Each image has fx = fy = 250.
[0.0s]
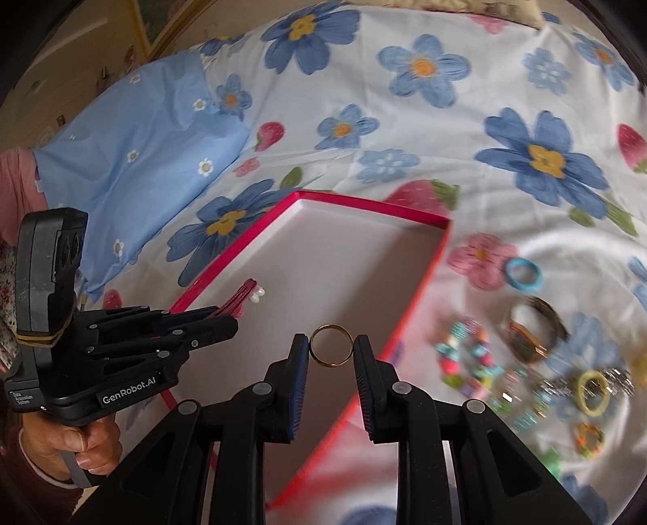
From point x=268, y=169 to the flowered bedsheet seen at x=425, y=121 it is 0.37 meters.
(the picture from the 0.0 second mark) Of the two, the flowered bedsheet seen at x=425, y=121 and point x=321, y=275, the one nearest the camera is point x=321, y=275.
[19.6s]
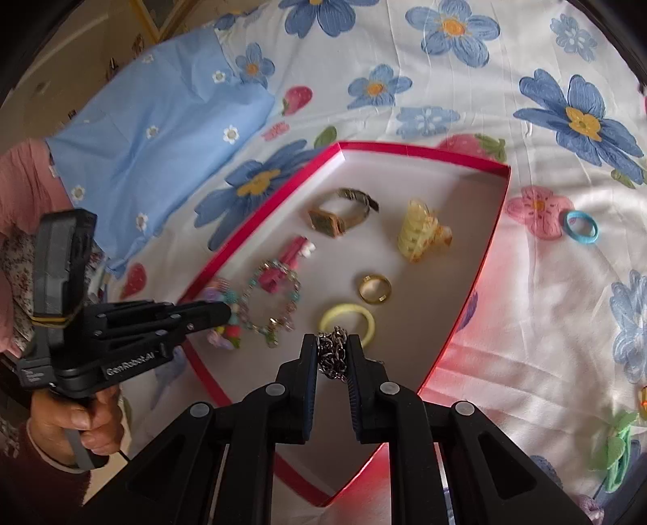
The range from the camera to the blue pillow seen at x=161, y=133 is 0.53 meters.
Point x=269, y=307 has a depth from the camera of 0.20 meters.
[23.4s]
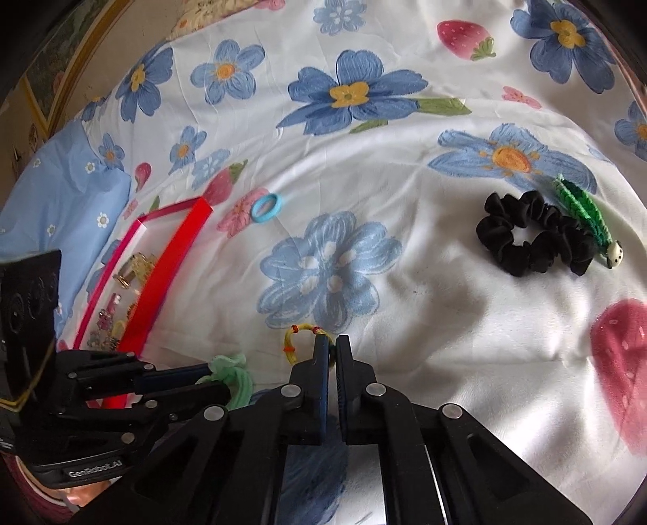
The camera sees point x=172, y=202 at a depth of 0.45 meters.
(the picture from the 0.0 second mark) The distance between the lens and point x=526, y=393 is 0.13 meters.
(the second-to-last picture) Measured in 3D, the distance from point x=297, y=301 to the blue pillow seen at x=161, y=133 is 0.74 meters.
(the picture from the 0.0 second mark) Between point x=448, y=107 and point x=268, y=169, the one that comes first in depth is point x=448, y=107.
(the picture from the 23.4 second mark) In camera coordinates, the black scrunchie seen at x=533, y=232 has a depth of 0.12 meters.
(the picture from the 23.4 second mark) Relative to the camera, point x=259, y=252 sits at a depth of 0.22 meters.
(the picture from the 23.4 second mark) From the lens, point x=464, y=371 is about 0.09 meters away.
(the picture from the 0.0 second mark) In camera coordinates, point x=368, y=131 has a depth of 0.45 meters.
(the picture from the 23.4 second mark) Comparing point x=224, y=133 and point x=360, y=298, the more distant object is point x=224, y=133.
